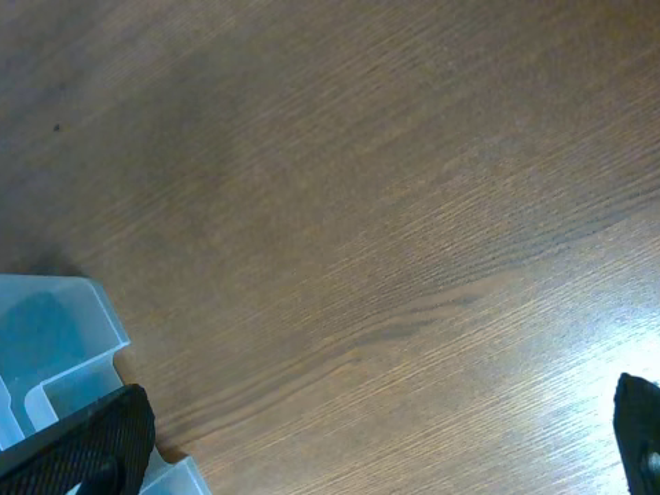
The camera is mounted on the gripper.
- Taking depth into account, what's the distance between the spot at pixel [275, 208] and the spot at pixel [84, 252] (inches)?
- 6.6 in
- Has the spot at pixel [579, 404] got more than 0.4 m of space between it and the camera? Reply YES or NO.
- NO
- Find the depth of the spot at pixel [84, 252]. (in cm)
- 38.1 cm
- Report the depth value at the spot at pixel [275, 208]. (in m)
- 0.349 m
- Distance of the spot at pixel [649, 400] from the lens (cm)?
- 7.7 cm
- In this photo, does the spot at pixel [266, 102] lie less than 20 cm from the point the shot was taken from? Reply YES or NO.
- NO
